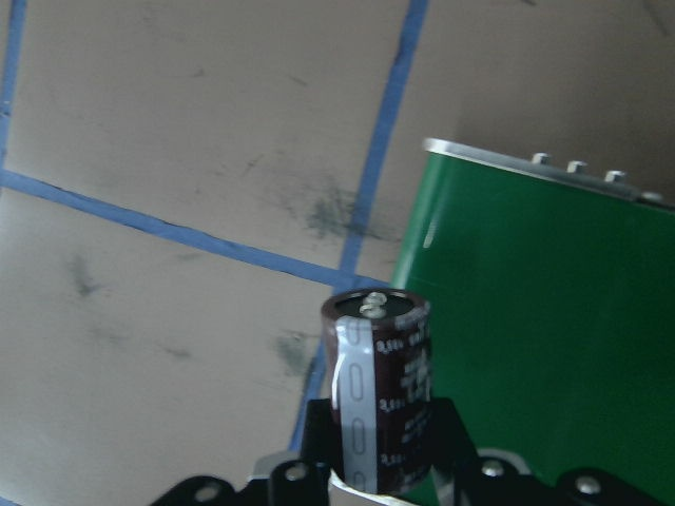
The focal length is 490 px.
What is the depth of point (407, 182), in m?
0.269
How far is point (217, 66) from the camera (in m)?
0.281
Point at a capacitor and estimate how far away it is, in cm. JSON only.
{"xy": [375, 329], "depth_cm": 11.9}
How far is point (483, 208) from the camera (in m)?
0.196
